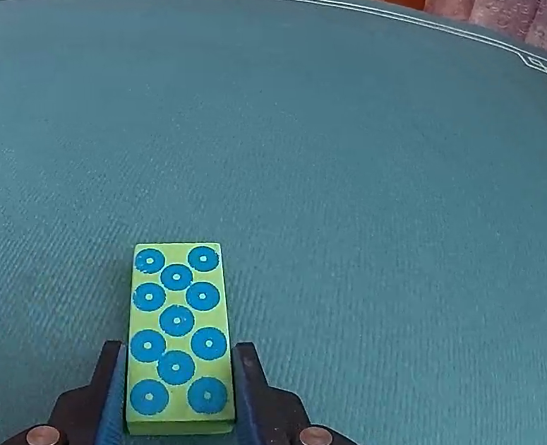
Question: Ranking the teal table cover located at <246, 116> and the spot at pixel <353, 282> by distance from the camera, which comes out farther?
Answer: teal table cover located at <246, 116>

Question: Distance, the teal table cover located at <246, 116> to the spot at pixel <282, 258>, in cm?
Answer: 9.1

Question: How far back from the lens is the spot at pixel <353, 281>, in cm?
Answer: 15.7

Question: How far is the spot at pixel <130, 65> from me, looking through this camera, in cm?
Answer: 24.7

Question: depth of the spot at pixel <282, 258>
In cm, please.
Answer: 16.0

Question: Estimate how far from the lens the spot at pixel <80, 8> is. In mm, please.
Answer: 316

